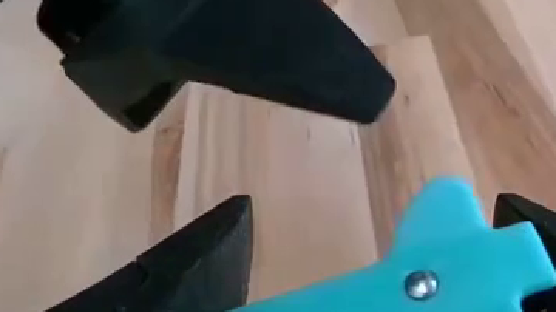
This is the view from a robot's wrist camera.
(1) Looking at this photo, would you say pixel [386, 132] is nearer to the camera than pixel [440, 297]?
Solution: no
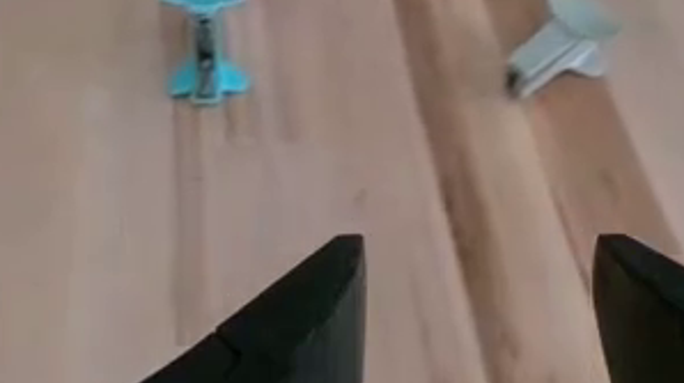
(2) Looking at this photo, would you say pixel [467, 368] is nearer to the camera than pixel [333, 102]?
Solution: yes
